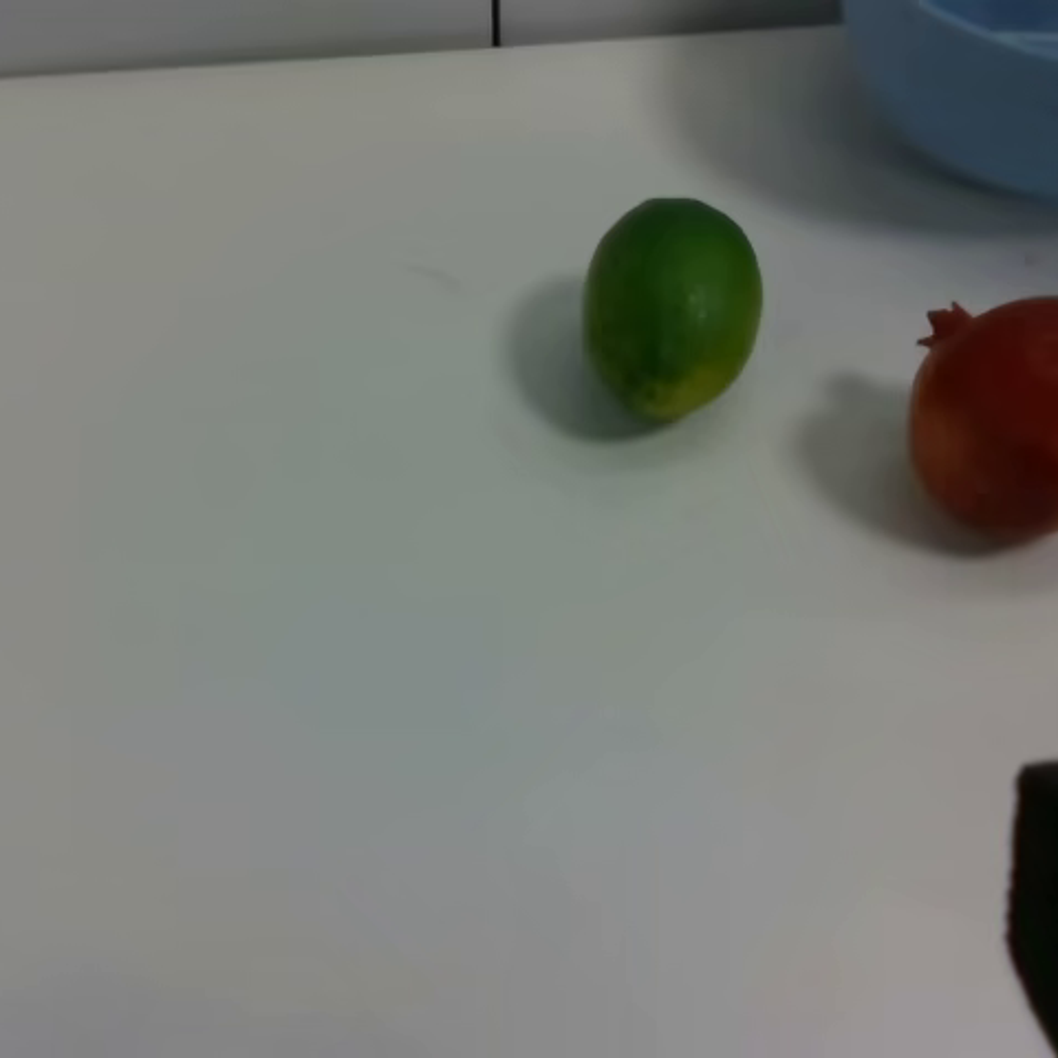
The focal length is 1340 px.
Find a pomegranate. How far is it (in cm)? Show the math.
Position in the image: (1032, 417)
Endpoints: (1037, 298), (1037, 536)
Size in pixels = 536 - 298 = 238 px
Physical size: about 7.3 cm
Distance = focal length * physical size / size in pixels = 1340 * 7.3 / 238 = 41.1 cm
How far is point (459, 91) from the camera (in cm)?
62.7
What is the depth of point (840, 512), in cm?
45.5
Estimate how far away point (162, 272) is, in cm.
54.6
